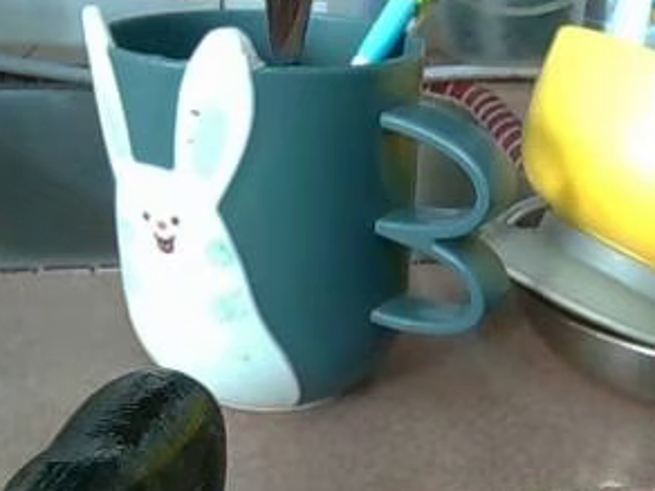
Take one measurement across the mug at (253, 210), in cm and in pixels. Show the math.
True span ≈ 9.5 cm
Edges: (117, 210), (499, 210)
Span in the image = 499 - 117 = 382 px
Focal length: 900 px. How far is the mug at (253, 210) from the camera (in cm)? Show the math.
Distance = focal length · true span / span in the image = 900 · 9.5 / 382 = 22.4 cm
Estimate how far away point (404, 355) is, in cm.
28.2
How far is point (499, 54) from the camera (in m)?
0.610
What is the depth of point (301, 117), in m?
0.198
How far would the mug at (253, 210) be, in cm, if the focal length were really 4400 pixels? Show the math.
Distance = focal length · true span / span in the image = 4400 · 9.5 / 382 = 109.4 cm
